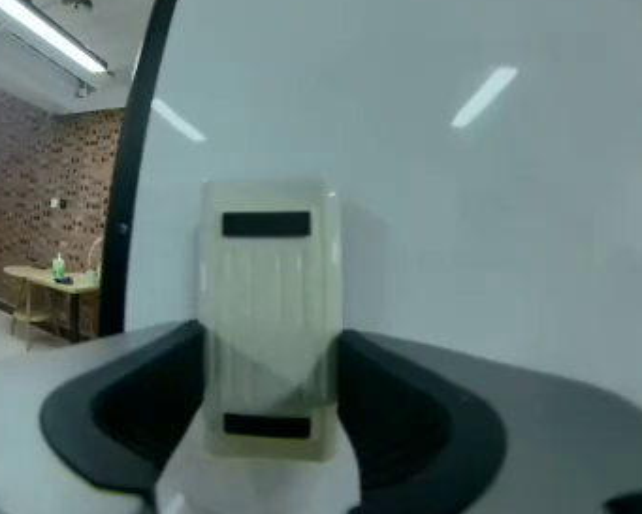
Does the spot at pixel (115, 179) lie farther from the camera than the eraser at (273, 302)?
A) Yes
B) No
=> A
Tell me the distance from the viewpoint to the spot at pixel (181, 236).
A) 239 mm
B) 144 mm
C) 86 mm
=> B
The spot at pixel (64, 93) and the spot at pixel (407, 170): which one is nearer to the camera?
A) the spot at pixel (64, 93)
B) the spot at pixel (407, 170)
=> B
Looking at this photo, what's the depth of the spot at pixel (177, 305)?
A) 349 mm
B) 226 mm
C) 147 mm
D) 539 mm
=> C
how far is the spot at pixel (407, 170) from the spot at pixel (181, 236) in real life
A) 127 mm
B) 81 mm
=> A
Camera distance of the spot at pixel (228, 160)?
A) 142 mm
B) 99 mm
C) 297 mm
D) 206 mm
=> A
